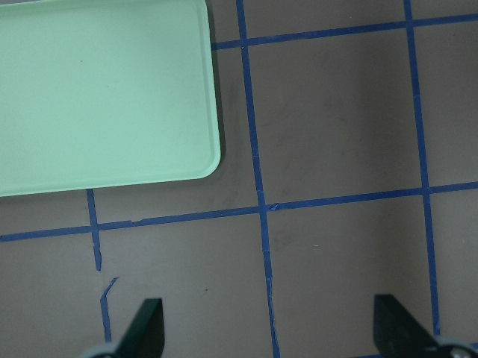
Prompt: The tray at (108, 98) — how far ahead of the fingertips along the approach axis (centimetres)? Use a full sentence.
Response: The forward distance from the fingertips along the gripper's axis to the tray is 34.7cm.

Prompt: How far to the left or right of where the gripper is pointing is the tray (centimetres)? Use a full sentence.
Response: The horizontal offset in the image from the tool tip to the tray is 20.3cm to the left.

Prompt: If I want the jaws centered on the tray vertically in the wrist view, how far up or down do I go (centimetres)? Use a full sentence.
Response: The TCP, moving up or down in the tool frame to center on the tray, needs to go 13.8cm up.

